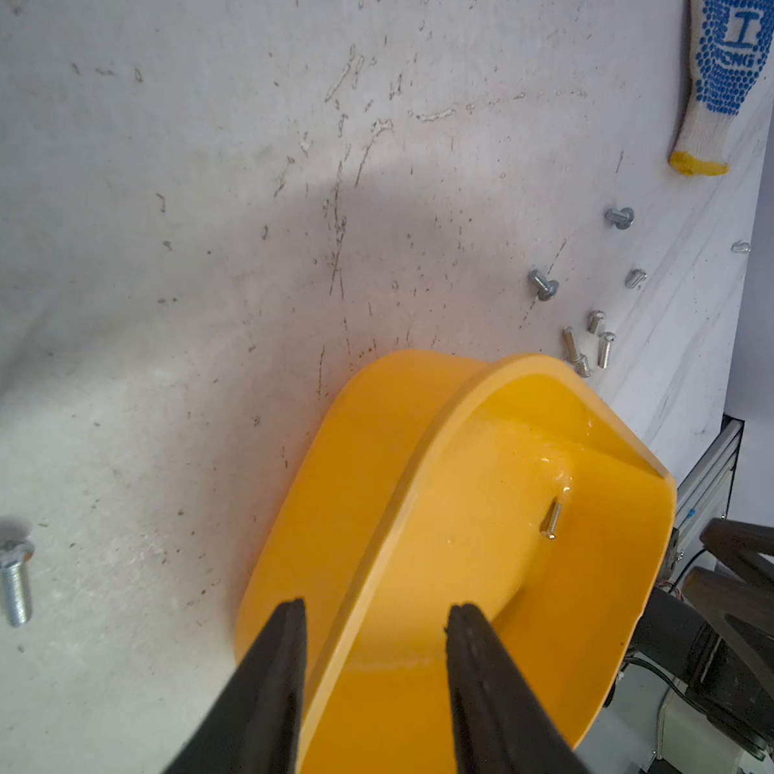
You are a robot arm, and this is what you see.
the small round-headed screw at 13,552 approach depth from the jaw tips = 2.0 centimetres
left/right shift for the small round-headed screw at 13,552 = 9.6 centimetres left
